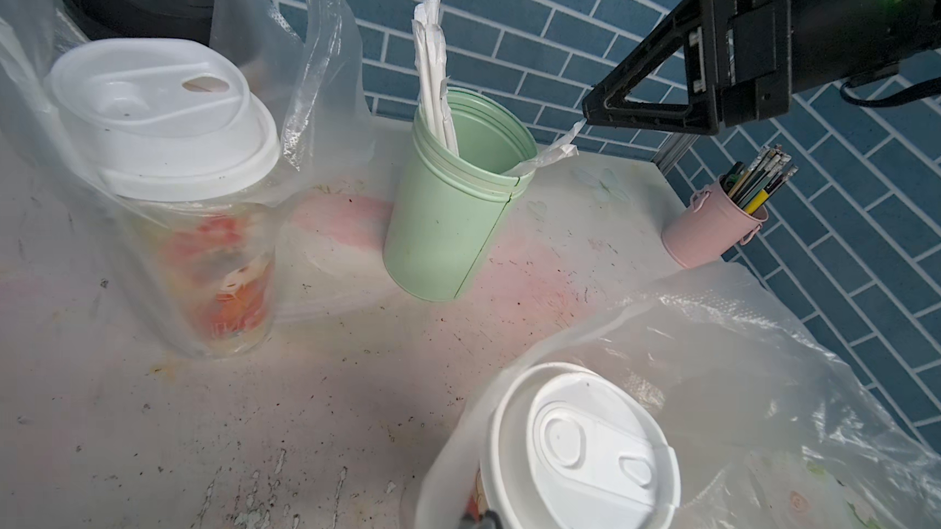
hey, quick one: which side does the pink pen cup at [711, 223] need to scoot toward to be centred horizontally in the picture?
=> left
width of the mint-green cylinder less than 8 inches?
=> Yes.
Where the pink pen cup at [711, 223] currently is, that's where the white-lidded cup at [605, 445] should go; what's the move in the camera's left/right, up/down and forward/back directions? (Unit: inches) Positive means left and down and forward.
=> (-12.7, -6.5, +17.9)
